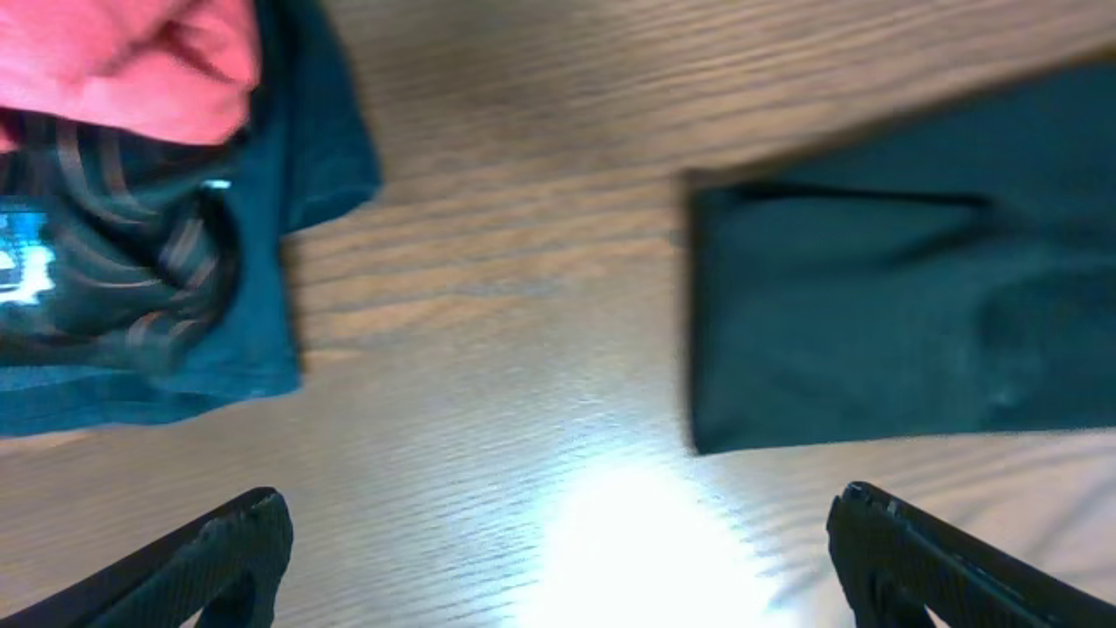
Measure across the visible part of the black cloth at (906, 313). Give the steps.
Physical span ≈ 16.8 cm
Endpoints: (894, 123), (914, 434)
Span in pixels = √((914 − 894)² + (434 − 123)²) = 312 px
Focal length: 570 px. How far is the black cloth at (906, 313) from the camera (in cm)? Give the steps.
Depth = focal length × physical span / span in pixels = 570 × 16.8 / 312 = 30.7 cm
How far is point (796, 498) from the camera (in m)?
0.300
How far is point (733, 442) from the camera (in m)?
0.295
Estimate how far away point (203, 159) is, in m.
0.213
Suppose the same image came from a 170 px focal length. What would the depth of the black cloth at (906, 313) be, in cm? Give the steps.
Depth = focal length × physical span / span in pixels = 170 × 16.8 / 312 = 9.2 cm
